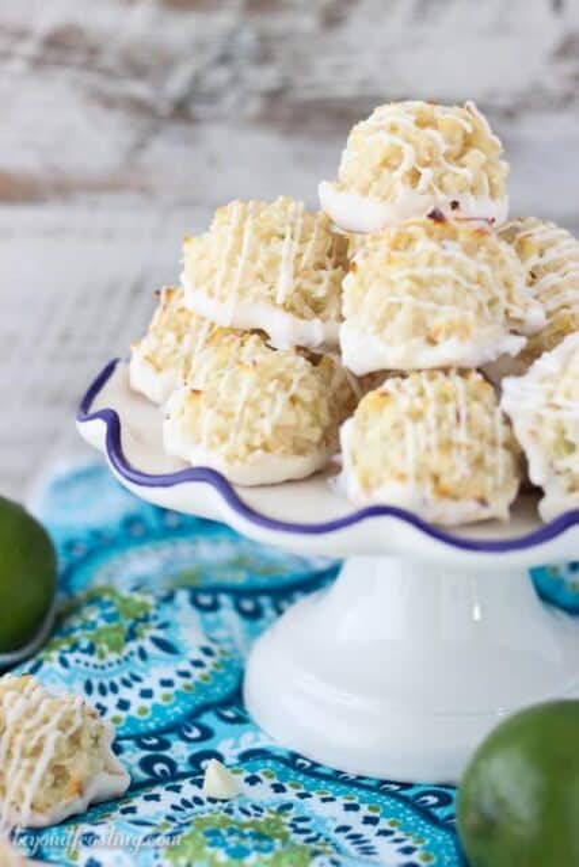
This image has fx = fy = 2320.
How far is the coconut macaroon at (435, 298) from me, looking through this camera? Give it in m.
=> Roughly 0.543 meters.
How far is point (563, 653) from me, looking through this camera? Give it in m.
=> Roughly 0.604 meters.
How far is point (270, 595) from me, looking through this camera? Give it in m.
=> Roughly 0.700 meters.
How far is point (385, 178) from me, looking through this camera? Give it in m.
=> Roughly 0.567 meters.
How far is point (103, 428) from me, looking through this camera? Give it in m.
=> Roughly 0.590 meters.
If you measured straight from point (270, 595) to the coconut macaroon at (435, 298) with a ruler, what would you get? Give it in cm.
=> I get 18.0 centimeters.
